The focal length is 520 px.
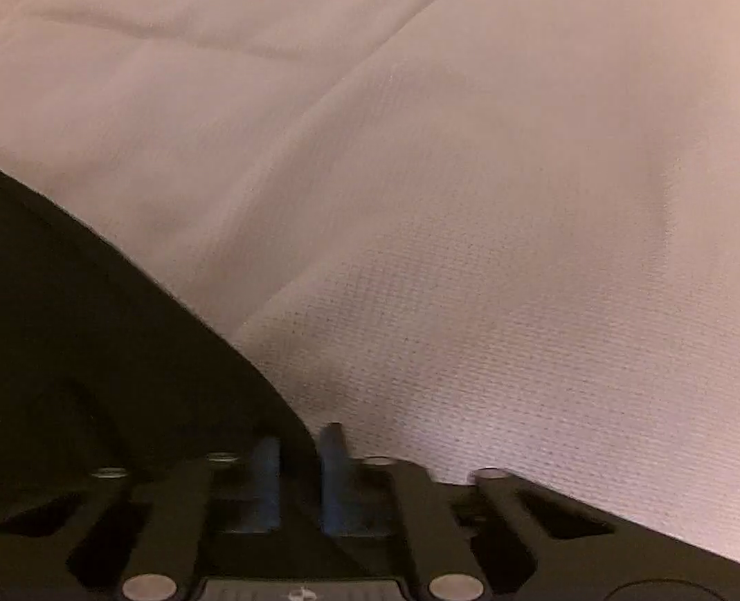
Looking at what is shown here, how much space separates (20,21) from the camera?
308 millimetres

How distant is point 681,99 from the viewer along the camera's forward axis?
0.27m

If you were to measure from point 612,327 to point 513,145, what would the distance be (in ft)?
0.35

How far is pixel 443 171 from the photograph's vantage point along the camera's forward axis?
0.783 feet

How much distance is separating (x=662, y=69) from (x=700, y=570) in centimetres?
34.0

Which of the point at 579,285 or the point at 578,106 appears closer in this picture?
the point at 579,285

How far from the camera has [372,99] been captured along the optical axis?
270 mm

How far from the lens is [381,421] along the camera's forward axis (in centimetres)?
18.5

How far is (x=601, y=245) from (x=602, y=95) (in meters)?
0.12

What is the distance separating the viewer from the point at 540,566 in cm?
6.2

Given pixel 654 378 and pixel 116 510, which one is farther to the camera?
pixel 654 378

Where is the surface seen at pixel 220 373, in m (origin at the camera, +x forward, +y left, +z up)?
(0.169, 0.050, -0.025)

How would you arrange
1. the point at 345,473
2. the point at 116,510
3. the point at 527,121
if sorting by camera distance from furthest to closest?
the point at 527,121 → the point at 345,473 → the point at 116,510

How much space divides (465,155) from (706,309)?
135 millimetres

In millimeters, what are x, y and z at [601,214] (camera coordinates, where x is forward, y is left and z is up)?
(213, -103, 39)

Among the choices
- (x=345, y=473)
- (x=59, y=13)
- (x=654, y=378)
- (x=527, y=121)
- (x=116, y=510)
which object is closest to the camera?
(x=116, y=510)

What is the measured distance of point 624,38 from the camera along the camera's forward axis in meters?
0.31

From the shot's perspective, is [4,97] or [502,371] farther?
[4,97]

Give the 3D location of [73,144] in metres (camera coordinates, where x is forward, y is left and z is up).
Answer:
(0.251, 0.166, 0.092)

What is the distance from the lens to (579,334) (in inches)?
7.46

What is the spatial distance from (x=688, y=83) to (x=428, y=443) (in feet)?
0.99

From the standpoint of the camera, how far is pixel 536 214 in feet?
0.71

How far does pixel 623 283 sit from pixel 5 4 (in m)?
0.51
